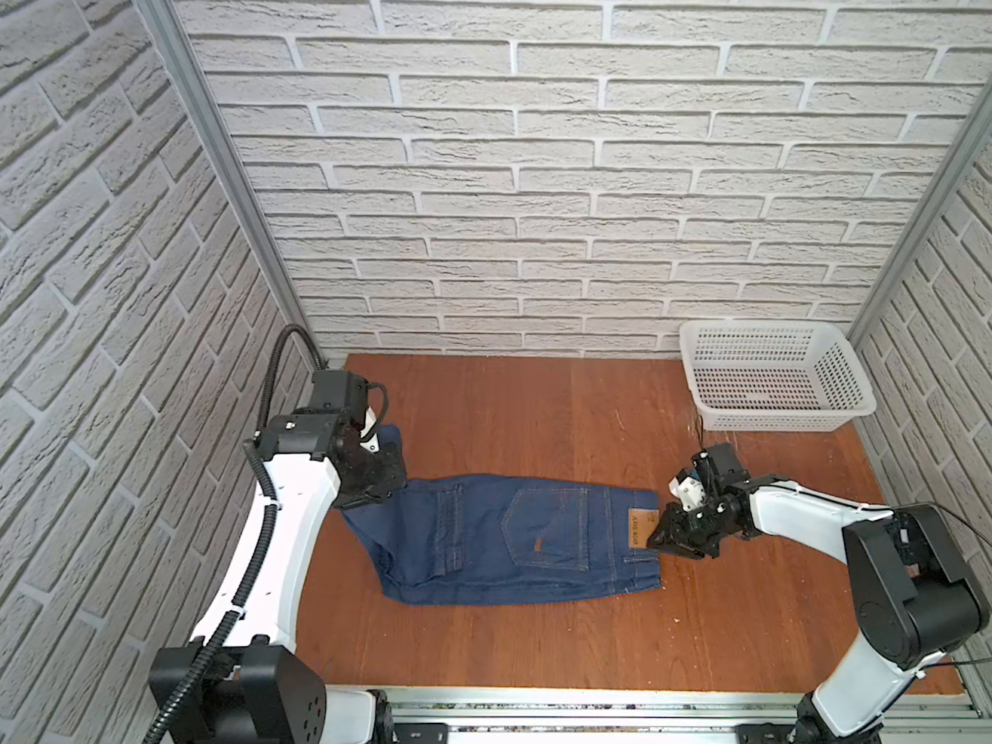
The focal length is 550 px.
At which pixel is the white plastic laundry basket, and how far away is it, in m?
(747, 376), 1.230 m
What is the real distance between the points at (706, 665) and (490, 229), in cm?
84.1
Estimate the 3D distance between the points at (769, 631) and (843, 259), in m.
0.723
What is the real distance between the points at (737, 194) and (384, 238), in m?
0.658
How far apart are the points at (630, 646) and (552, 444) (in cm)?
41.0
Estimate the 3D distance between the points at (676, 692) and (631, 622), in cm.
11.9
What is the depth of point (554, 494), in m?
0.997
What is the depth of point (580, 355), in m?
1.272
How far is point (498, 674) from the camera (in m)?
0.824
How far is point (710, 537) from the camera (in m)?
0.827
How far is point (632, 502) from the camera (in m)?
0.965
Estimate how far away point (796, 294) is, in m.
1.151
